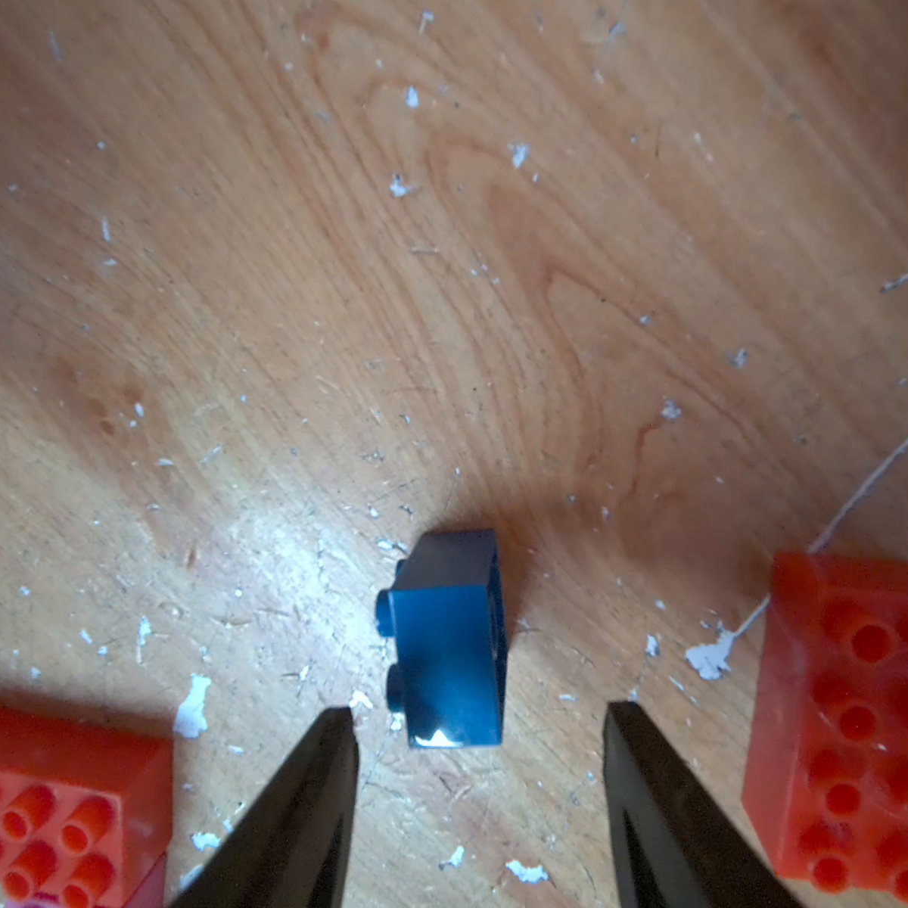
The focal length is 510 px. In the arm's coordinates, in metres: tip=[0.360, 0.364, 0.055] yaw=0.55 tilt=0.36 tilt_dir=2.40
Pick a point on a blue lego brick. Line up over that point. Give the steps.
Blue lego brick: at (442, 607)
Spot straight below the gripper: (485, 716)
Error right in the picture ~ -0.009 m
Error up in the picture ~ 0.020 m
Picture right, in the arm's axes = (cos(yaw), sin(yaw)) = (cos(0.55), sin(0.55)) = (0.853, 0.523)
Picture up, in the arm's axes = (-sin(yaw), cos(yaw)) = (-0.523, 0.853)
Move = error right * picture right + error up * picture up = -0.009 * (0.853, 0.523) + 0.020 * (-0.523, 0.853) = (-0.018, 0.012) m
Goal = tip + move = (0.360, 0.364) + (-0.018, 0.012) = (0.342, 0.376) m
Distance to move = sqrt((-0.018)**2 + 0.012**2) = 0.022 m
Lined up to begin with (within 0.02 m)? 0.022 >= 0.02, so no
